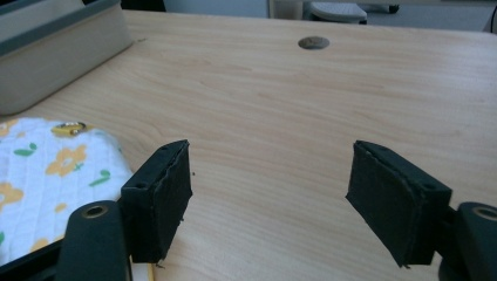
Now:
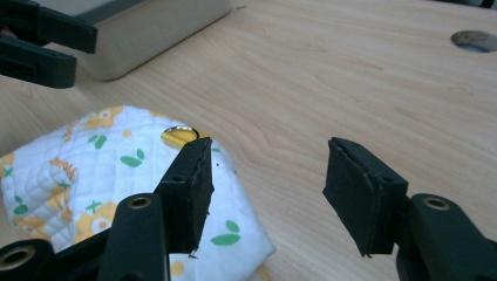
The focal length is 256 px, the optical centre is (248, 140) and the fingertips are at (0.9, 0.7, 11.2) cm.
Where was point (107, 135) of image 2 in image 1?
[2, 139]
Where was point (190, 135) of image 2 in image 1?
[77, 127]
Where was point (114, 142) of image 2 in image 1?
[8, 142]
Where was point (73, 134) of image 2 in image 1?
out of view
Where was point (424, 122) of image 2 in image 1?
[277, 99]
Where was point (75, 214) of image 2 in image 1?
out of view
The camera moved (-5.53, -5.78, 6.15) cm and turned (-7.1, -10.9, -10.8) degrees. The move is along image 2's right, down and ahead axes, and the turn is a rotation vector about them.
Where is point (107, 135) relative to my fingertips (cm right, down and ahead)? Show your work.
In image 1: (2, 139)
Lens distortion: small
Corrected for the turn = (2, 139) rotated by (7.1, 10.9, 10.8) degrees = (85, 73)
Shift in y = 73 - 135 = -62 px
Pixels from centre = 73 - 140 = -67 px
Depth = (focal length × move down - pixels from centre × move ahead) / shift = (256 × (-5.78) - (-67) × 6.15) / (-62) = (-1479.68 - (-412.05)) / (-62) = -1067.63 / (-62) = 17.2 cm
Right of the camera = (x - centre x) × depth / focal length = (107 - 248) × 17.2 / 256 = -9.5 cm
Down from the camera = (y - centre y) × depth / focal length = (135 - 140) × 17.2 / 256 = -0.3 cm
From the fingertips = (right, down, depth) - fingertips = (-9.5, -0.3, 17.2) - (0.9, 0.7, 11.2) = (-10.4, -1.0, 6.0) cm
Between the fingers? no
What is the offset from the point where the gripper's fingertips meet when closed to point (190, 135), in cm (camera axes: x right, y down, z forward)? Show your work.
In image 1: (77, 127)
Lens distortion: small
Corrected for the turn = (77, 127) rotated by (7.1, 10.9, 10.8) degrees = (145, 73)
Shift in y = 73 - 135 = -62 px
Pixels from centre = 73 - 140 = -67 px
Depth = (focal length × move down - pixels from centre × move ahead) / shift = (256 × (-5.78) - (-67) × 6.15) / (-62) = (-1479.68 - (-412.05)) / (-62) = -1067.63 / (-62) = 17.2 cm
Right of the camera = (x - centre x) × depth / focal length = (190 - 248) × 17.2 / 256 = -3.9 cm
Down from the camera = (y - centre y) × depth / focal length = (135 - 140) × 17.2 / 256 = -0.3 cm
From the fingertips = (right, down, depth) - fingertips = (-3.9, -0.3, 17.2) - (0.9, 0.7, 11.2) = (-4.8, -1.0, 6.0) cm
Between the fingers? no
